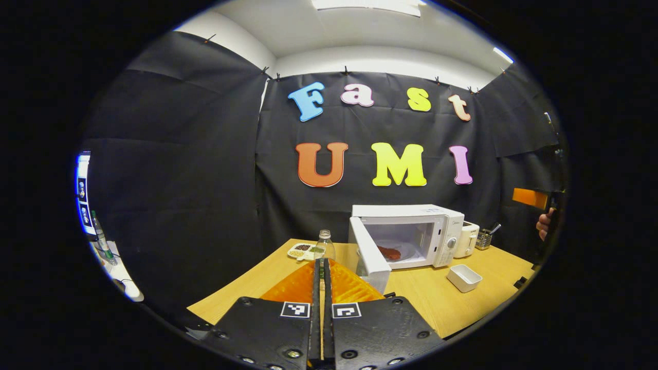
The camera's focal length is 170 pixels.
What's the depth of the spot seen at <300, 251> in this frame?
Answer:
654 mm
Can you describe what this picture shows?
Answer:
A fisheye view from a gripper shows a wooden table with an open white microwave, a bottle and a small white dish, in front of black curtains with colourful letters spelling "Fast UMI".
600 mm: is pixel <439, 120> farther than that from the camera?
Answer:
yes
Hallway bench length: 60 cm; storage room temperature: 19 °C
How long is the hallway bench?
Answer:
The hallway bench is 60 cm long.
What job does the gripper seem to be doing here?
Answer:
It seems to be opening or closing the microwave door, or using the microwave.
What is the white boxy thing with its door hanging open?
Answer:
A microwave oven
What's the distance from my viewpoint to the white microwave seen at <411, 214>?
Answer:
498 mm
